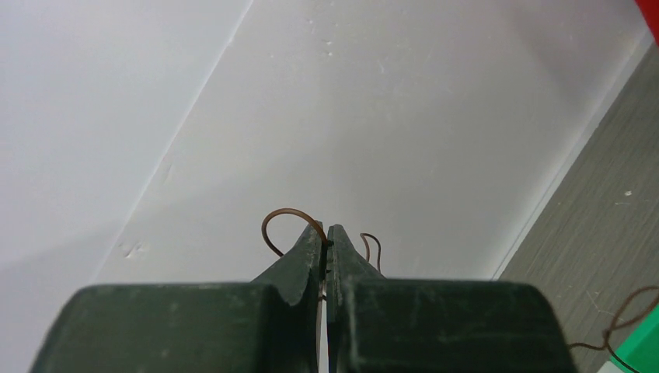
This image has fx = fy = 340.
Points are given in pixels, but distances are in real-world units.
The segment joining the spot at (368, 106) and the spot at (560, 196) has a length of 37 centimetres.
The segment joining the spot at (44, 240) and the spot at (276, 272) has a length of 52 centimetres.
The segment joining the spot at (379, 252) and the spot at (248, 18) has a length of 41 centimetres.
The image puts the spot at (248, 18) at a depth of 45 centimetres.
